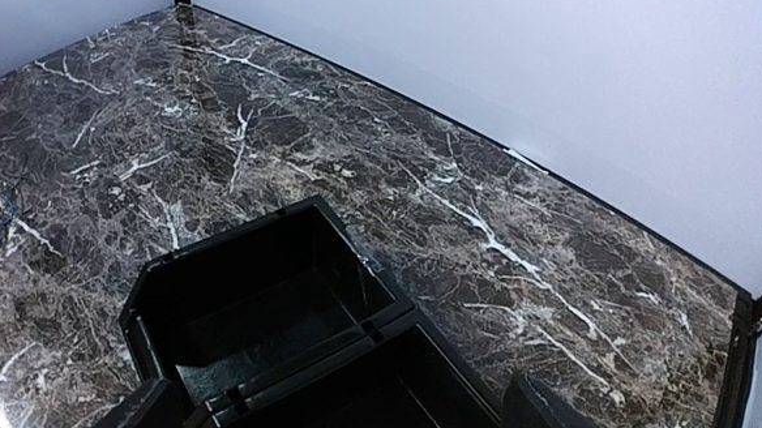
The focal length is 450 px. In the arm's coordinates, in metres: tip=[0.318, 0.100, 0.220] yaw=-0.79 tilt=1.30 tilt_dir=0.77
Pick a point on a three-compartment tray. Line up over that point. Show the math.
Three-compartment tray: pixel (321, 384)
Where the gripper would land: below the picture
Error right in the picture ~ -0.003 m
Error up in the picture ~ 0.066 m
Picture right, in the arm's axes = (cos(yaw), sin(yaw)) = (cos(-0.79), sin(-0.79)) = (0.704, -0.710)
Picture up, in the arm's axes = (-sin(yaw), cos(yaw)) = (0.710, 0.704)
Move = error right * picture right + error up * picture up = -0.003 * (0.704, -0.710) + 0.066 * (0.710, 0.704) = (0.045, 0.049) m
New position = tip + move = (0.318, 0.100) + (0.045, 0.049) = (0.363, 0.149) m
Distance to move = sqrt(0.045**2 + 0.049**2) = 0.067 m
Lined up before moving (within 0.02 m)? 0.067 >= 0.02, so no
